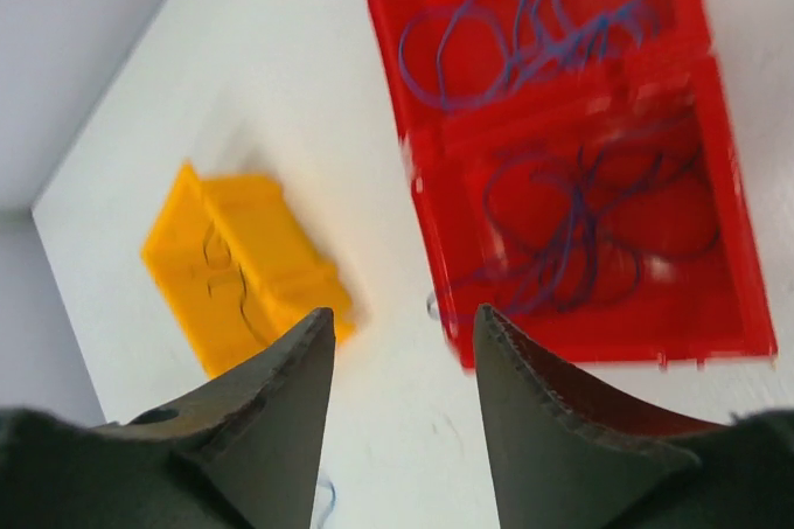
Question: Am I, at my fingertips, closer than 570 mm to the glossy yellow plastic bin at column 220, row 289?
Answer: yes

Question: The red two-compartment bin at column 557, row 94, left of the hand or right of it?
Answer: right

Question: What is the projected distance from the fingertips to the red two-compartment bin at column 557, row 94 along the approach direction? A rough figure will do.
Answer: about 11 cm

